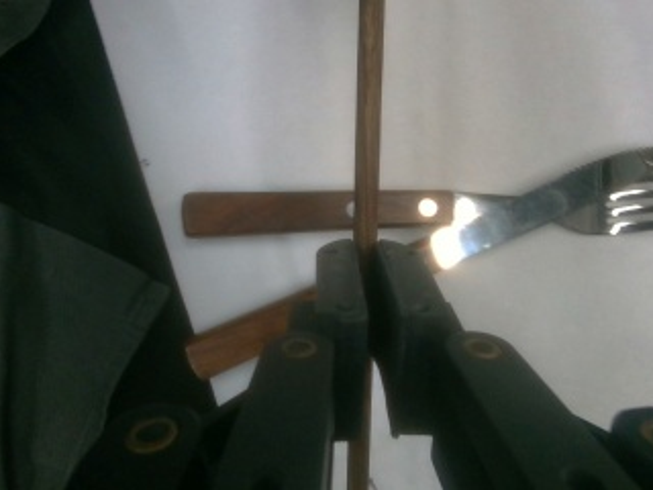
> Compute the norm of the vector from pixel (541, 74) to pixel (370, 121). I need it in m.
I'd say 0.118 m.
> Compute the norm of the vector from pixel (631, 107) to pixel (517, 123). I need it in m.
I'd say 0.048 m.
> Compute the norm of the vector from pixel (172, 168) to pixel (43, 184). I need it in m.
I'd say 0.100 m.
> Depth to pixel (172, 168), please. I need it in m.
Its depth is about 0.164 m.
> For this image, determine the depth of pixel (370, 121). I need it in m.
Roughly 0.095 m from the viewpoint.
> Give me the range from the camera to pixel (517, 123). I need it in m.
The camera is 0.174 m from pixel (517, 123).
